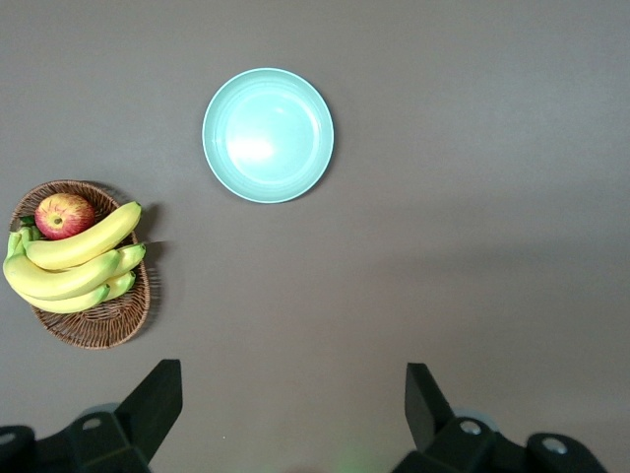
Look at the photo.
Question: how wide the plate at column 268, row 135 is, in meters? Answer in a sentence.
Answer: The plate at column 268, row 135 is approximately 0.199 m in width.

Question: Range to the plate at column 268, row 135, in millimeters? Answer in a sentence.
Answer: Along the camera's viewing axis, the plate at column 268, row 135 is 592 mm out.

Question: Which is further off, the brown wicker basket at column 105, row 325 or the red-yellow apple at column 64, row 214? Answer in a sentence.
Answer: Comparing the brown wicker basket at column 105, row 325 with the red-yellow apple at column 64, row 214, the object at greater depth is the brown wicker basket.

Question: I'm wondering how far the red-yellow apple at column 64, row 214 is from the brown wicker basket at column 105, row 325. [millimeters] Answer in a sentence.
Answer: The actual distance between the brown wicker basket at column 105, row 325 and the red-yellow apple at column 64, row 214 is close to 205 mm.

